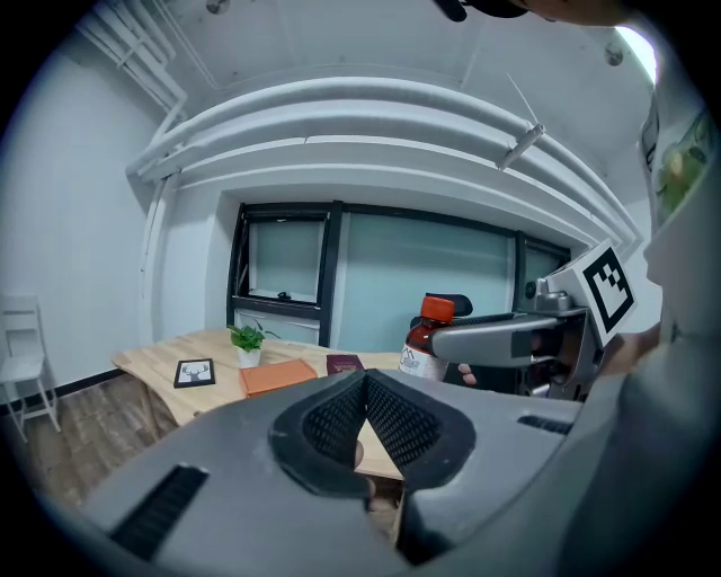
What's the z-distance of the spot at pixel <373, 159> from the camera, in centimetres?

It's about 99.1 centimetres away.

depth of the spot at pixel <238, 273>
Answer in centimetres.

Its depth is about 135.1 centimetres.

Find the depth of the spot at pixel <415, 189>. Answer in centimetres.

Roughly 101.0 centimetres from the viewpoint.

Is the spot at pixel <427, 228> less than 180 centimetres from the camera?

yes

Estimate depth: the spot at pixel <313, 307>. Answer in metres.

1.319 metres from the camera.

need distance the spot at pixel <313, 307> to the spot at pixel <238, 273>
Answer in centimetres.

79.7 centimetres

